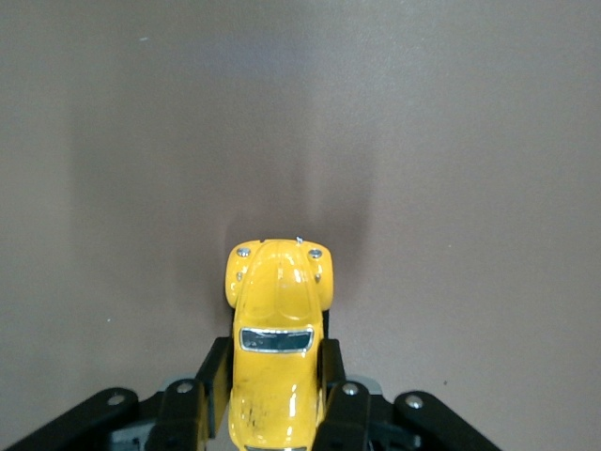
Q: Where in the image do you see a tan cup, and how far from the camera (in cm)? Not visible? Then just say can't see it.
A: can't see it
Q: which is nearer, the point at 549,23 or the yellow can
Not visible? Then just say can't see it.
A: can't see it
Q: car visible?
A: yep
